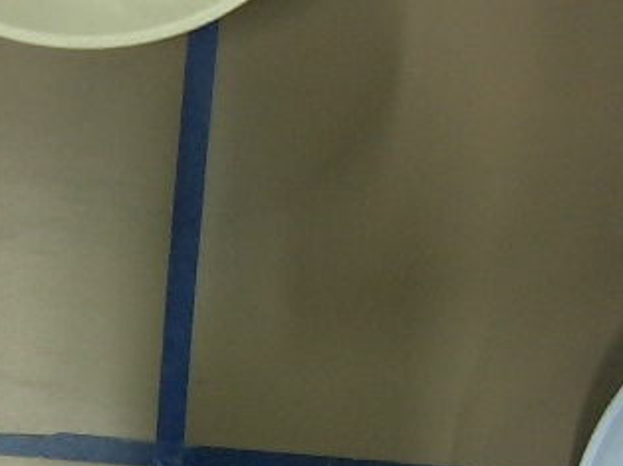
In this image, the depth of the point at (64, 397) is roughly 36cm.
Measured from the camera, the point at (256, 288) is 36cm away.
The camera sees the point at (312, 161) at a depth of 35cm.
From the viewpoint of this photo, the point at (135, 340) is 36cm away.
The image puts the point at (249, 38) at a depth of 35cm.
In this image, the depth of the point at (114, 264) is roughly 35cm.
